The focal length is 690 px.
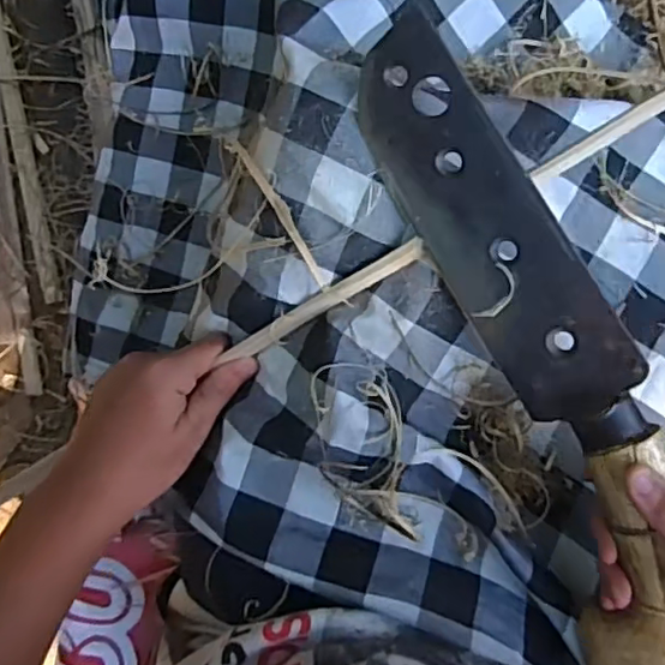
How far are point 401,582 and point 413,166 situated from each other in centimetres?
22.6

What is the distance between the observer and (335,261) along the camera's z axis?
0.384 meters

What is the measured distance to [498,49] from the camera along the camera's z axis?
417 mm

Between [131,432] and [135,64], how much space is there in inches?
12.81

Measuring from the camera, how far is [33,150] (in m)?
1.052

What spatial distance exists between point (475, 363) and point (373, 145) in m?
0.140

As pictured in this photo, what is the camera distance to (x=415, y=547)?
0.417 m

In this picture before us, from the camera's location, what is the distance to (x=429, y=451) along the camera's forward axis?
1.285 ft

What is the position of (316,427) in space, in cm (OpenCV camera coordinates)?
(-0.7, 4.8, 39.3)

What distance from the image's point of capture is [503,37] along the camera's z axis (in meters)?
0.416

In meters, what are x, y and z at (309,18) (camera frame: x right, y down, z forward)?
(-0.013, -0.188, 0.389)

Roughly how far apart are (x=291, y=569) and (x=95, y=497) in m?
0.113

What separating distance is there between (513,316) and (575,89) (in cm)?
17.9

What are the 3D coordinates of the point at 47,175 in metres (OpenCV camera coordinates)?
(-0.427, -0.245, 1.050)

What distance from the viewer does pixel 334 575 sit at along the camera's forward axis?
405mm

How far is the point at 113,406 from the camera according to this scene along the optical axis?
0.411 meters

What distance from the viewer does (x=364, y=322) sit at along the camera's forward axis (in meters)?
0.385
